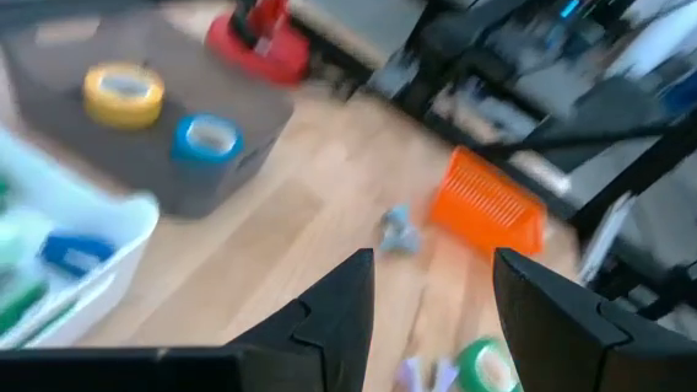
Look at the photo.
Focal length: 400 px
[request] Nudging the yellow roll at (x=124, y=87) sideways with fingers on its left side in the camera's view: away from the gripper or toward the gripper?
[reply] Toward the gripper.
[request] Is the claim 'the yellow roll at (x=124, y=87) is not on the right side of the photo' correct?
[reply] Yes.
[request] If the blue roll at (x=209, y=137) slid a bit rightward in the camera's view, would the room between it and the gripper become smaller or larger?
[reply] Smaller.
